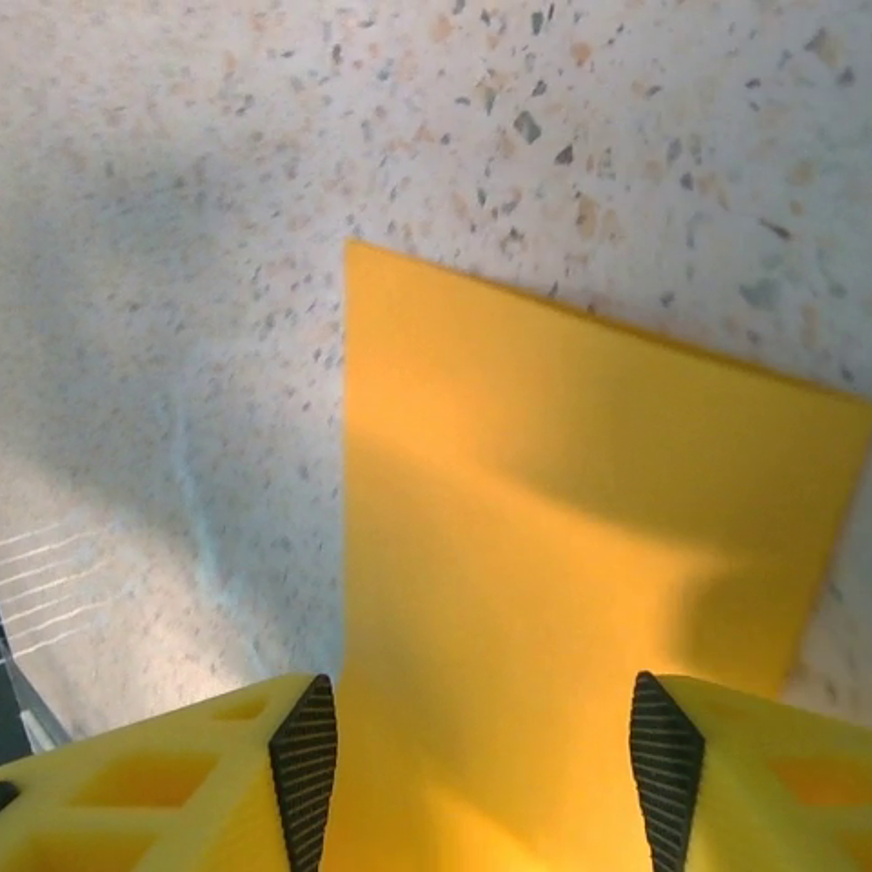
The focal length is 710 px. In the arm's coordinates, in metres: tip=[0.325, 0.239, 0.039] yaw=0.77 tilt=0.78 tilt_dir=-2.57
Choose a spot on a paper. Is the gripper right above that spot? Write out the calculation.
Paper: pixel (580, 529)
Spot straight below the gripper: (607, 621)
Offset right in the picture ≈ -0.005 m
Offset up in the picture ≈ 0.015 m
Picture right, in the arm's axes = (cos(yaw), sin(yaw)) = (cos(0.77), sin(0.77)) = (0.718, 0.696)
Picture up, in the arm's axes = (-sin(yaw), cos(yaw)) = (-0.696, 0.718)
Move = offset right × picture right + offset up × picture up = -0.005 × (0.718, 0.696) + 0.015 × (-0.696, 0.718) = (-0.014, 0.007) m
Goal = tip + move = (0.325, 0.239) + (-0.014, 0.007) = (0.311, 0.246) m
Length of the move = √((-0.014)² + 0.007²) = 0.016 m
Lined up (within 0.02 m)? 0.016 < 0.02, so yes
